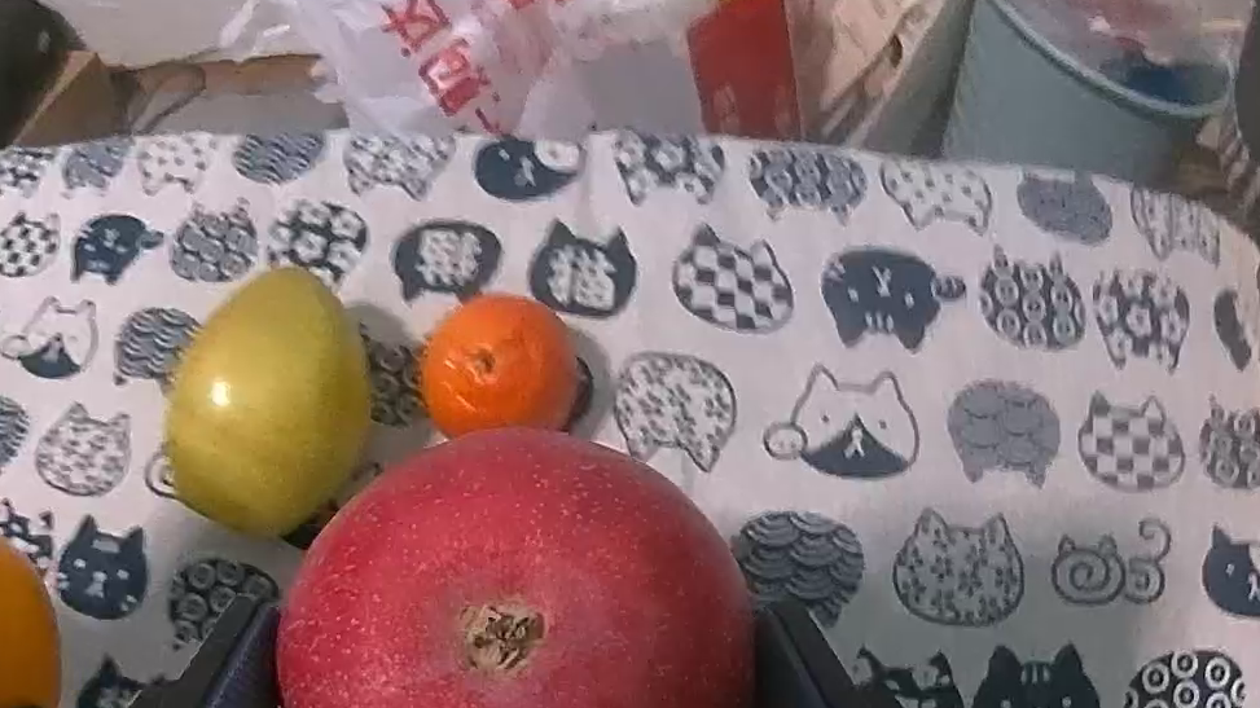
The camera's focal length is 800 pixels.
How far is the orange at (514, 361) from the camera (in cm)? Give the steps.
True size ≈ 4.5 cm
Edge pixels: (420, 368), (577, 357)
Size in pixels = √((577 − 420)² + (368 − 357)²) = 157 px
Depth = focal length × true size ÷ size in pixels = 800 × 4.5 ÷ 157 = 22.9 cm
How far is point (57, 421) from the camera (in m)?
0.280
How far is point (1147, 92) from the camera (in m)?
0.402
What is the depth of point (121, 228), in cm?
30.9
